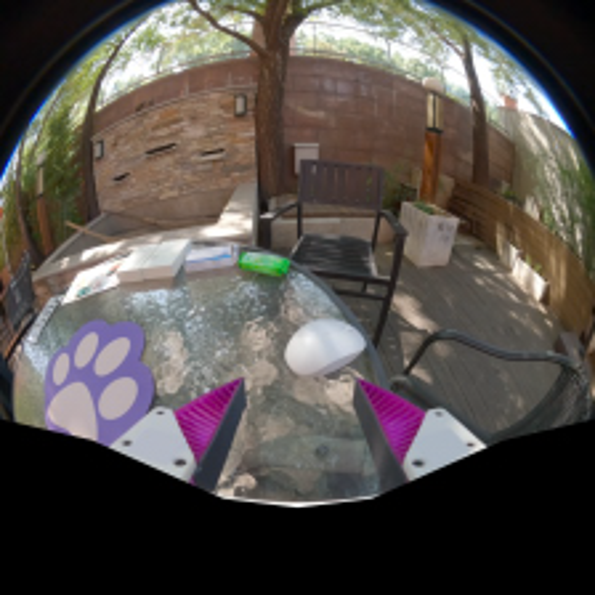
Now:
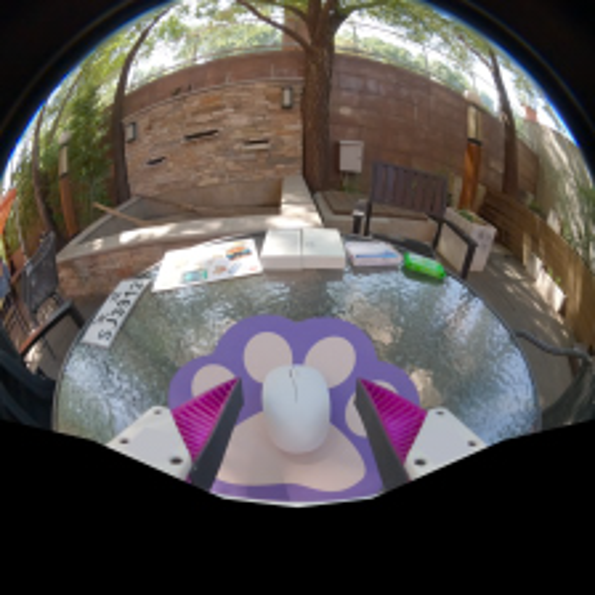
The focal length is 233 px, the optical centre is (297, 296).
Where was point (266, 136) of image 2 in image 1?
[221, 146]
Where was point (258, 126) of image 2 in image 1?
[213, 136]
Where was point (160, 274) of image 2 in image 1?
[70, 291]
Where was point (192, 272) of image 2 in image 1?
[84, 288]
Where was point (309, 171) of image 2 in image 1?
[264, 177]
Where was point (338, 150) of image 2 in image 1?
[293, 153]
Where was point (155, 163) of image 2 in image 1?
[120, 179]
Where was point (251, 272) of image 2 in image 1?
[112, 285]
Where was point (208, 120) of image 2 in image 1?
[167, 134]
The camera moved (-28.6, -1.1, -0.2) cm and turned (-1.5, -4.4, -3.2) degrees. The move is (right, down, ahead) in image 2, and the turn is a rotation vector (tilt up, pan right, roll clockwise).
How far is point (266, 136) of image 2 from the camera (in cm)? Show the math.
In image 1: (221, 146)
Lens distortion: too large to triangulate
Depth by eye: about 236.5 cm
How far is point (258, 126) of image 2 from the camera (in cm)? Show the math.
In image 1: (213, 136)
Lens distortion: too large to triangulate
Depth by eye: about 226.4 cm
